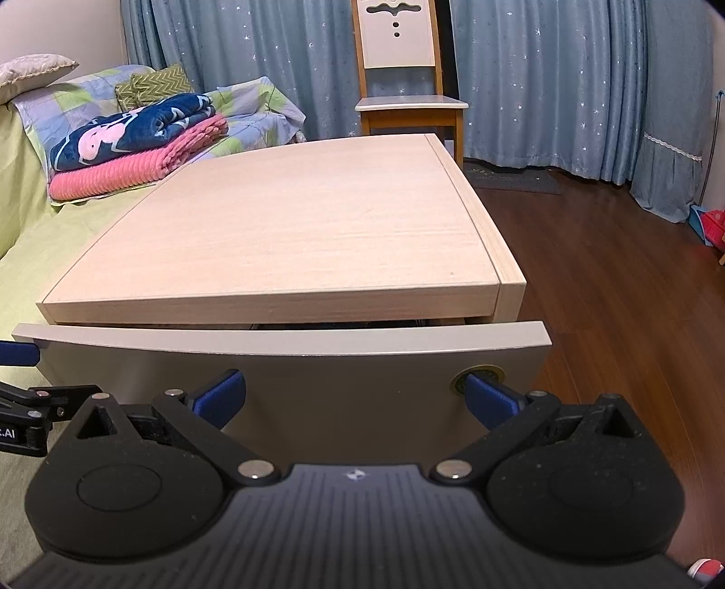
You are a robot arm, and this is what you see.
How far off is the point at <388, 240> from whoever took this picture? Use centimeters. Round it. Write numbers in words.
Twenty-two centimetres.
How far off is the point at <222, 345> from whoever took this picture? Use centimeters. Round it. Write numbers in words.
Thirteen centimetres.
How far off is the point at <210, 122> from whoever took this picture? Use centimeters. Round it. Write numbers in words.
Eighty-eight centimetres.
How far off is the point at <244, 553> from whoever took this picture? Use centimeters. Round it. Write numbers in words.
Four centimetres.
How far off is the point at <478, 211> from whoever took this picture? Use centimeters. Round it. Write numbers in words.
Twenty-four centimetres.
